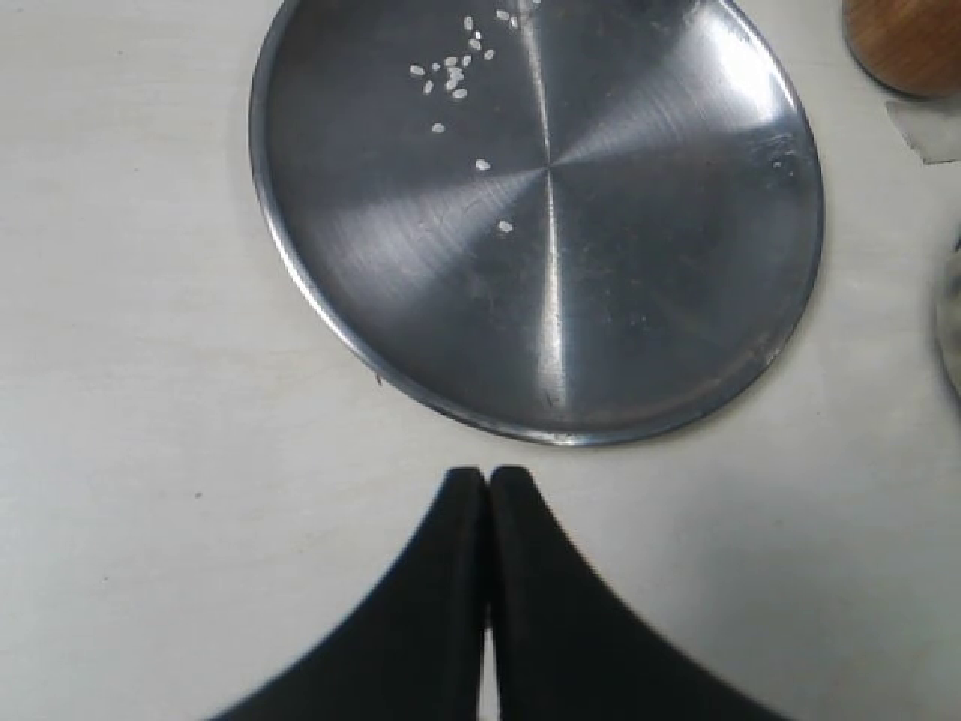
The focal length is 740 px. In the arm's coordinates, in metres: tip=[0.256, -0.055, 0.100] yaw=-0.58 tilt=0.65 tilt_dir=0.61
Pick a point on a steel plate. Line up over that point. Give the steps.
Steel plate: pixel (661, 271)
Going straight down, the gripper lands at: (387, 516)
Gap right in the picture ~ 0.093 m
Gap up in the picture ~ 0.082 m
Picture right, in the arm's axes = (cos(yaw), sin(yaw)) = (cos(-0.58), sin(-0.58)) = (0.836, -0.548)
Picture up, in the arm's axes = (-sin(yaw), cos(yaw)) = (0.548, 0.836)
Move = gap right * picture right + gap up * picture up = 0.093 * (0.836, -0.548) + 0.082 * (0.548, 0.836) = (0.123, 0.018) m
Goal = tip + move = (0.256, -0.055) + (0.123, 0.018) = (0.379, -0.037) m
Length of the move = sqrt(0.123**2 + 0.018**2) = 0.124 m
Lined up already (within 0.02 m)? 0.124 >= 0.02, so no
